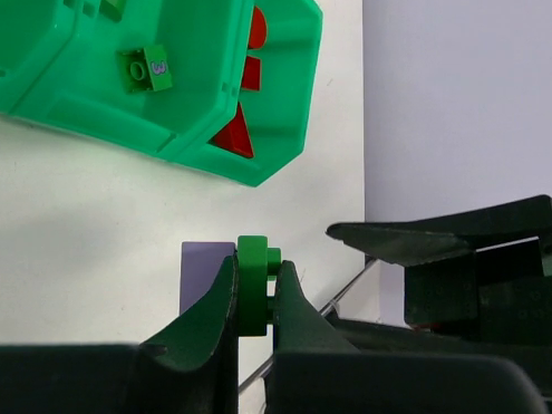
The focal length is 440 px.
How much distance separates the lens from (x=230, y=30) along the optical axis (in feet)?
1.041

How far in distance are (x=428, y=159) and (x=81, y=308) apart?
584mm

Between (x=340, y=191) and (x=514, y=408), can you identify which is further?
(x=340, y=191)

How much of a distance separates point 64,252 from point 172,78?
0.152m

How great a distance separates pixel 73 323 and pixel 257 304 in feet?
0.885

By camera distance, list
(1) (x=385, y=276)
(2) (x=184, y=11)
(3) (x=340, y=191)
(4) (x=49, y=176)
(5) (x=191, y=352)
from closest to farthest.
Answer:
(5) (x=191, y=352) → (4) (x=49, y=176) → (2) (x=184, y=11) → (3) (x=340, y=191) → (1) (x=385, y=276)

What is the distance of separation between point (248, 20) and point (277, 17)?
110mm

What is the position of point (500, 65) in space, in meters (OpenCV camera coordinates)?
(0.325, -0.206, 0.628)

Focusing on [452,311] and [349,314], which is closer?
[452,311]

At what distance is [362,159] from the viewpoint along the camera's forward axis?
74.3 cm

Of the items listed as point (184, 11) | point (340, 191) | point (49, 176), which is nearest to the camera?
point (49, 176)

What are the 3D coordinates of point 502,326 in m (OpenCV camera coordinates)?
(0.116, 0.061, 0.220)

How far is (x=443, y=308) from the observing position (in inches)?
9.90

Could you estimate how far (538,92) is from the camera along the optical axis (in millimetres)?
612

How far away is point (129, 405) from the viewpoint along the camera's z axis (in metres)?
0.033

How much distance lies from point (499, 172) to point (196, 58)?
53.3 centimetres

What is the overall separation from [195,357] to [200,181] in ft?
1.168

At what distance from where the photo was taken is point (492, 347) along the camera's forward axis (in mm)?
205

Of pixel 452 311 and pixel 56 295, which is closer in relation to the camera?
pixel 452 311

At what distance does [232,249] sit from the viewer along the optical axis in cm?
14.9

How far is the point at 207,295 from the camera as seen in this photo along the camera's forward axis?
0.350 feet

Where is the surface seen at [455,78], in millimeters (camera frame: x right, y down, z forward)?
(275, -196, 665)

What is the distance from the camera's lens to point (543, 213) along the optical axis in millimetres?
224
